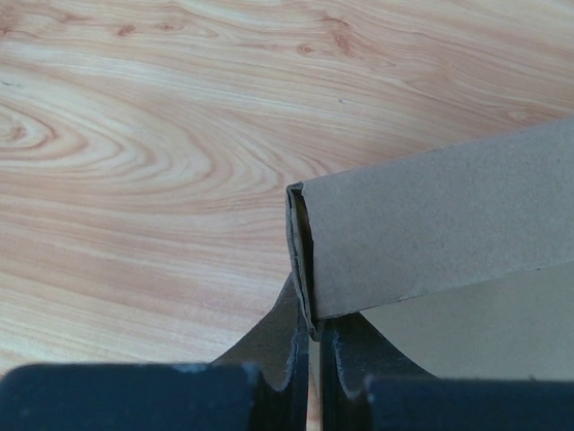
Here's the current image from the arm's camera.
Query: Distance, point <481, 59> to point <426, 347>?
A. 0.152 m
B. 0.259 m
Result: A
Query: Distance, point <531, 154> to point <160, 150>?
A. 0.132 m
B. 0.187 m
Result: B
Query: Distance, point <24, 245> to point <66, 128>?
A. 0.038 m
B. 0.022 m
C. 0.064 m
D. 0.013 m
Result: C
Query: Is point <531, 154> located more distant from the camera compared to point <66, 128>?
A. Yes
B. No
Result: B
